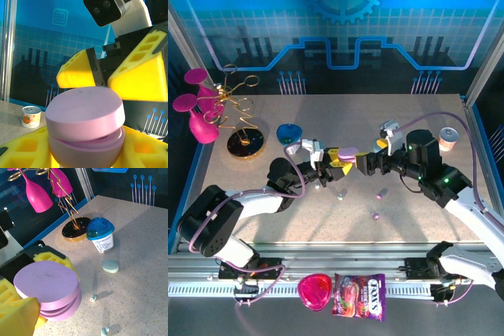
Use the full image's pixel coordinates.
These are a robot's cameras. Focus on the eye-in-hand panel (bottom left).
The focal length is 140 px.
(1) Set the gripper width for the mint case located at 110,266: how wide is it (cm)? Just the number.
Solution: 5.6
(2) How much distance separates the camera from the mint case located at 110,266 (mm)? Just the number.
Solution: 449
